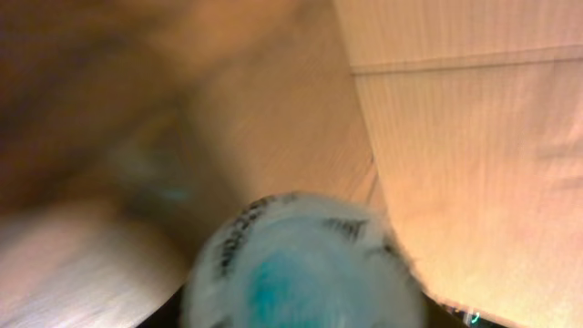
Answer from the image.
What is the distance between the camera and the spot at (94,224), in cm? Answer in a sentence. The camera is 10.5 centimeters from the spot at (94,224).
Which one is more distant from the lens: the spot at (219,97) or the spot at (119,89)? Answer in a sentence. The spot at (219,97), it's more distant.
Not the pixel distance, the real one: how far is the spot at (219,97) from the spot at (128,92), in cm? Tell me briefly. Straight line: 4.4 centimeters.
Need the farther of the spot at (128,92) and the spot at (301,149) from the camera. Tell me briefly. The spot at (301,149), by depth.
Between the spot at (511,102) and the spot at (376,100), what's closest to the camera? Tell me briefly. Closer: the spot at (511,102)
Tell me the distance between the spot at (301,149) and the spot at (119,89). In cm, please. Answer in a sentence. I'd say 12.4 centimeters.
